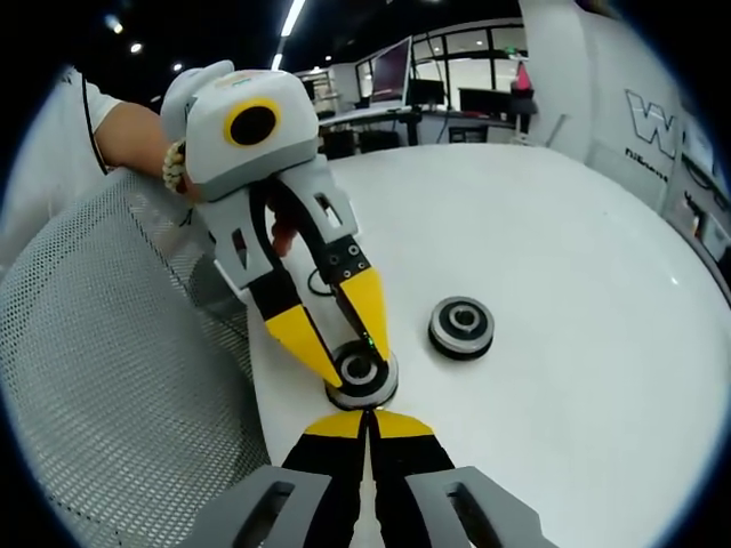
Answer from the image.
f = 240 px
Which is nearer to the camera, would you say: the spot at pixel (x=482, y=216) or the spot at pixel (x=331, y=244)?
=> The spot at pixel (x=331, y=244).
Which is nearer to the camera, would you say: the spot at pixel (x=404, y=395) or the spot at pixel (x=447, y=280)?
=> The spot at pixel (x=404, y=395).
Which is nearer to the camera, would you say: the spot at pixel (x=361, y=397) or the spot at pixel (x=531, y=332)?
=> The spot at pixel (x=361, y=397).
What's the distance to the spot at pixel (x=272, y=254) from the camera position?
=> 12.6 centimetres.
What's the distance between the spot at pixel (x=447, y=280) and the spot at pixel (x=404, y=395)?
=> 10.4 centimetres.
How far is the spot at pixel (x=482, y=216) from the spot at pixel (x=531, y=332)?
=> 17.4 centimetres.
